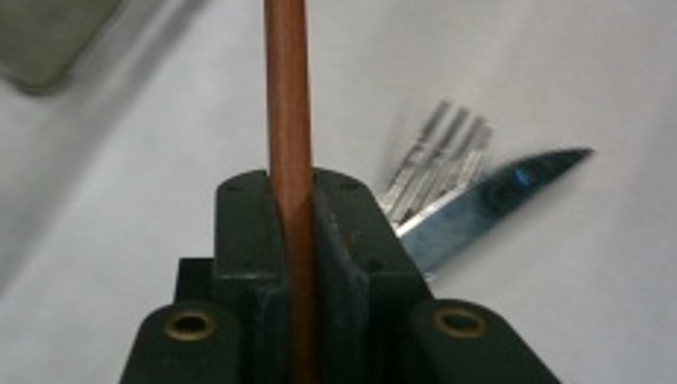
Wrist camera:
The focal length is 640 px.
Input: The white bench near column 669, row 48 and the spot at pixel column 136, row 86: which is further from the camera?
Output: white bench near column 669, row 48
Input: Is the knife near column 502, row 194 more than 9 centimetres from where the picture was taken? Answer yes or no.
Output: Yes
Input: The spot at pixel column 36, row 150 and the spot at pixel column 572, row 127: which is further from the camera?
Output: spot at pixel column 572, row 127
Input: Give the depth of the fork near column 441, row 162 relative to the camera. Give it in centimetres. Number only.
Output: 19.9
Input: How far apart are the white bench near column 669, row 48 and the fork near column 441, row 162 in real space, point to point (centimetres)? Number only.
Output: 9.0
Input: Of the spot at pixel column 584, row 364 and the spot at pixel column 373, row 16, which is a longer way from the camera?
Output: spot at pixel column 373, row 16
